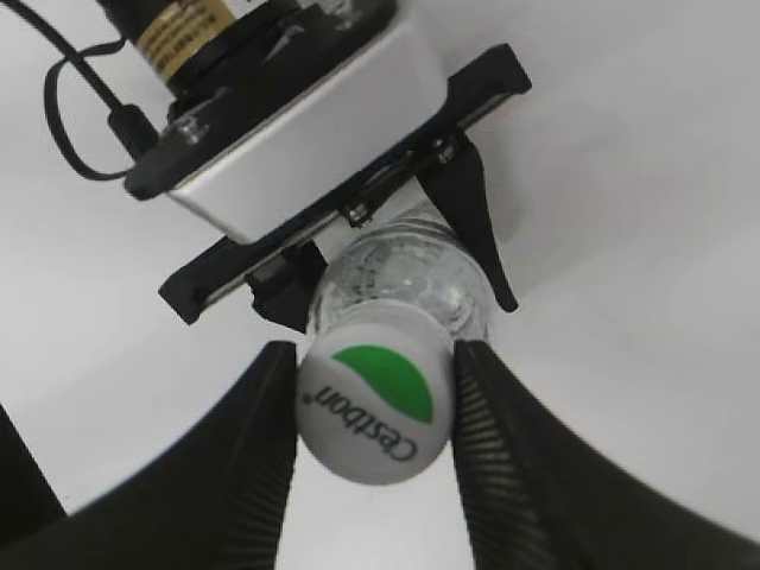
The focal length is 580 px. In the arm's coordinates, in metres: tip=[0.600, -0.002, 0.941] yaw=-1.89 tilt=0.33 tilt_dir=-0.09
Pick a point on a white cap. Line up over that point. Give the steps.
White cap: pixel (374, 410)
Where the gripper would land: (377, 385)
Offset right in the picture ≈ -0.001 m
Offset up in the picture ≈ -0.001 m
Picture right, in the arm's axes = (cos(yaw), sin(yaw)) = (cos(-1.89), sin(-1.89)) = (-0.314, -0.949)
Picture up, in the arm's axes = (-sin(yaw), cos(yaw)) = (0.949, -0.314)
Move = offset right × picture right + offset up × picture up = -0.001 × (-0.314, -0.949) + (-0.001) × (0.949, -0.314) = (-0.001, 0.001) m
Target = tip + move = (0.600, -0.002) + (-0.001, 0.001) = (0.599, -0.001) m
Distance to move = √((-0.001)² + 0.001²) = 0.001 m
Lined up already (within 0.02 m)? 0.001 < 0.02, so yes
